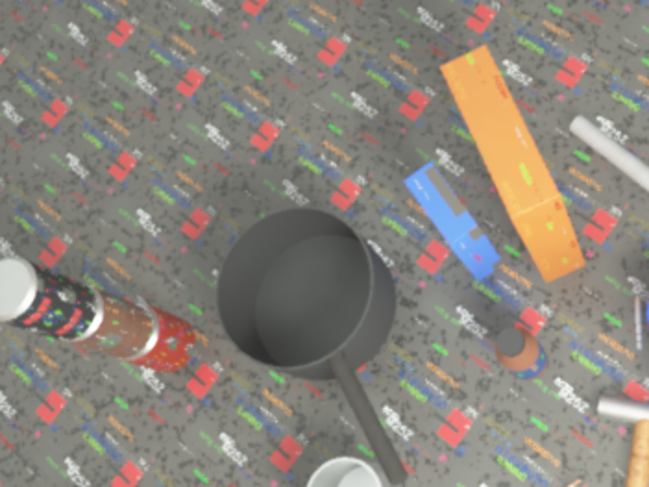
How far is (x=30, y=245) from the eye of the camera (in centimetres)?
150.4

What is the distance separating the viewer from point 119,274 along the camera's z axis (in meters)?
1.44

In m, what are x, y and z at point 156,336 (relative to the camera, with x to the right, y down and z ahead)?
(-0.202, 0.111, 1.278)

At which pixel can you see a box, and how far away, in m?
(453,221), 1.118 m

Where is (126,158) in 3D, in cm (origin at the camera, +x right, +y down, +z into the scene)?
(-28.1, -12.3, 149.2)

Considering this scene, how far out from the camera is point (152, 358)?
1.30 m

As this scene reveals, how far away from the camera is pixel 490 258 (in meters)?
1.22

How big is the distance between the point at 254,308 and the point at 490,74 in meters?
0.49

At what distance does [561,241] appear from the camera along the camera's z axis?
111.1 centimetres

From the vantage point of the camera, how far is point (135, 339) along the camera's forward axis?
4.085ft

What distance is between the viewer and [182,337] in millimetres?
1338

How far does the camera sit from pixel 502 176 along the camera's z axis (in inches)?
39.35

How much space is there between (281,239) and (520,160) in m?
0.43
